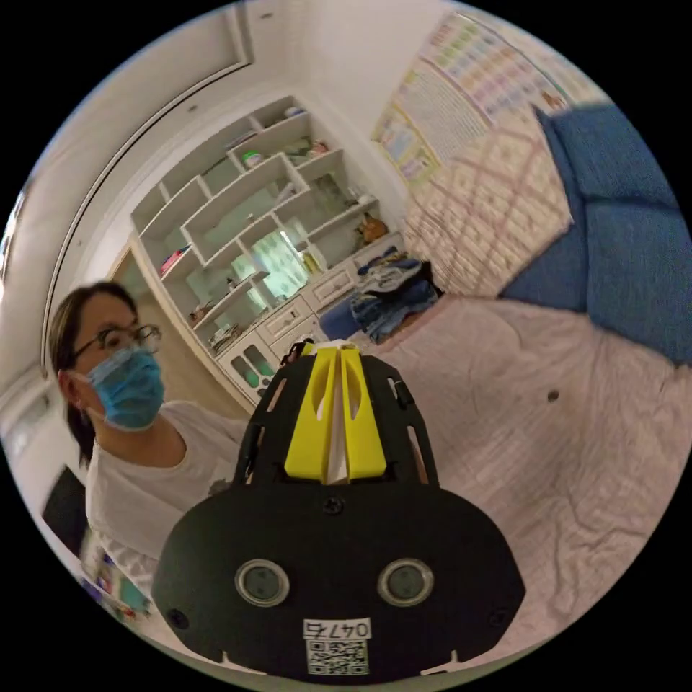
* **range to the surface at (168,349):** 243.4 cm
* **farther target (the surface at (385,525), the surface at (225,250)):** the surface at (225,250)
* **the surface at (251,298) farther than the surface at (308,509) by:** 240.5 cm
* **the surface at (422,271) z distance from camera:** 119.8 cm
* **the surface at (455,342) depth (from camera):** 83.3 cm
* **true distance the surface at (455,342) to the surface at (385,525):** 92.0 cm
